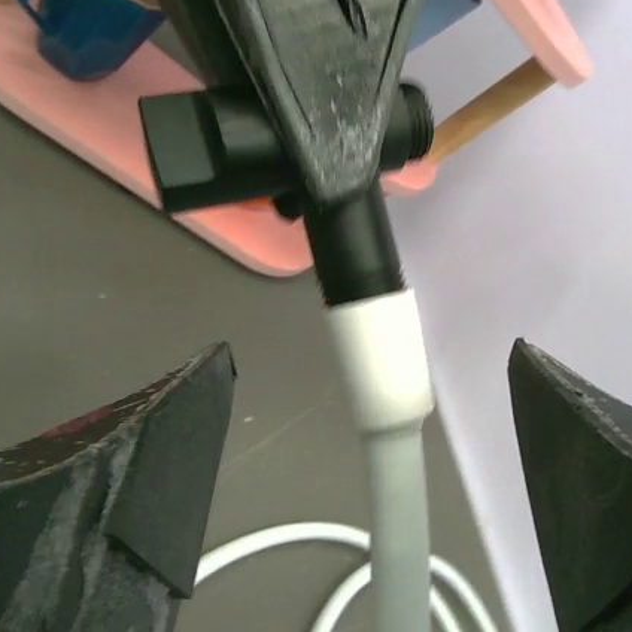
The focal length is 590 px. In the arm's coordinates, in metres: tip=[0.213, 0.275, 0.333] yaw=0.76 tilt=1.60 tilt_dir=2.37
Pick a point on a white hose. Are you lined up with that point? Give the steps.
White hose: at (301, 531)
Where the gripper would land if lowered straight down: (372, 358)
Offset right in the image ~ 0.237 m (measured parallel to the ground, though from here the point appears left of the landing spot)
Offset up in the image ~ 0.092 m (measured parallel to the ground, though from here the point appears below the landing spot)
Image right, in the arm's axes = (cos(yaw), sin(yaw)) = (cos(0.76), sin(0.76)) = (0.725, 0.689)
Image up, in the arm's axes = (-sin(yaw), cos(yaw)) = (-0.689, 0.725)
Move = offset right * image right + offset up * image up = 0.237 * (0.725, 0.689) + 0.092 * (-0.689, 0.725) = (0.108, 0.230) m
New position = tip + move = (0.213, 0.275) + (0.108, 0.230) = (0.321, 0.505) m
Length of the move = sqrt(0.108**2 + 0.230**2) = 0.254 m
Lined up (within 0.02 m)? 0.254 >= 0.02, so no
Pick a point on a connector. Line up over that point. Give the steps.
Connector: at (355, 248)
Where the gripper would land if lowered straight down: (372, 358)
Offset right in the image ~ -0.026 m
Offset up in the image ~ 0.008 m
Image right, in the arm's axes = (cos(yaw), sin(yaw)) = (cos(0.76), sin(0.76)) = (0.725, 0.689)
Image up, in the arm's axes = (-sin(yaw), cos(yaw)) = (-0.689, 0.725)
Move = offset right * image right + offset up * image up = -0.026 * (0.725, 0.689) + 0.008 * (-0.689, 0.725) = (-0.024, -0.012) m
New position = tip + move = (0.213, 0.275) + (-0.024, -0.012) = (0.189, 0.263) m
Length of the move = sqrt((-0.024)**2 + (-0.012)**2) = 0.027 m
Lined up before the move (within 0.02 m)? 0.027 >= 0.02, so no
